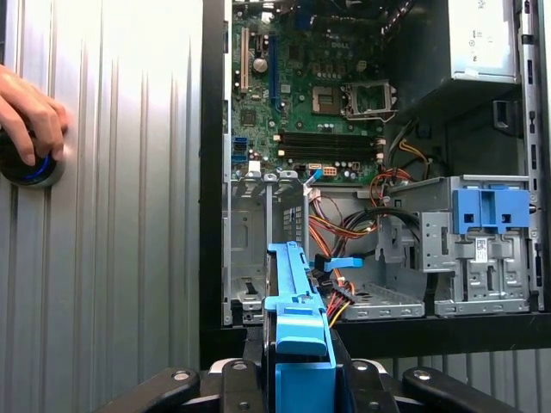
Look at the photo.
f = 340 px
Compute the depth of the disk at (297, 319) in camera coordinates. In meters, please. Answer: 0.12 m
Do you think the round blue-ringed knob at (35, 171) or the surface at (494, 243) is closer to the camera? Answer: the surface at (494, 243)
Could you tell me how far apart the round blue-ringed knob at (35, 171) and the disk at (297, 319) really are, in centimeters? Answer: 43 cm
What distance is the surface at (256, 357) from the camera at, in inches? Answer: 5 in
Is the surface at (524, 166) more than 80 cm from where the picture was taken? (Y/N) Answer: N
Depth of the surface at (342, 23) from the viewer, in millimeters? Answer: 487 mm
